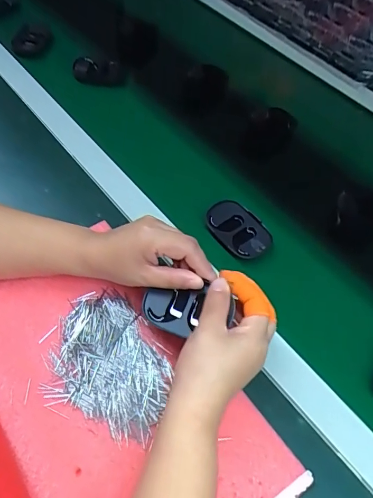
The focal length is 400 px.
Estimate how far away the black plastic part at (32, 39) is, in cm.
73.5
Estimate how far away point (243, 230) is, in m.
0.499
